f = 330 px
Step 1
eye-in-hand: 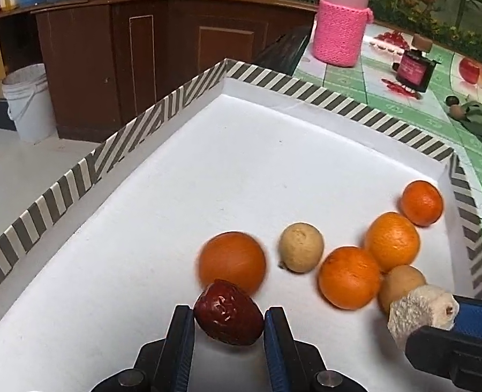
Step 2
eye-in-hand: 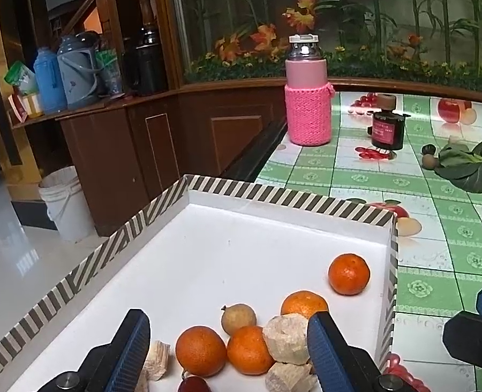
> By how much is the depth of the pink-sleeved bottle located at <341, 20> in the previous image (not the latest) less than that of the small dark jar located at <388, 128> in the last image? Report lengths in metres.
0.075
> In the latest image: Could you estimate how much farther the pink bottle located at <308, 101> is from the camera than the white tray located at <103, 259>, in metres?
0.260
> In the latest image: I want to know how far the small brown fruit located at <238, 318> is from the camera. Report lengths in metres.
0.199
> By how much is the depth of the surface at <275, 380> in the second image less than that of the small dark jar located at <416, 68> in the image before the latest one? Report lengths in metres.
0.290
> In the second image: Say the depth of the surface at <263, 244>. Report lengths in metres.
0.304
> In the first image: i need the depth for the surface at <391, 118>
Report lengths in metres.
0.260
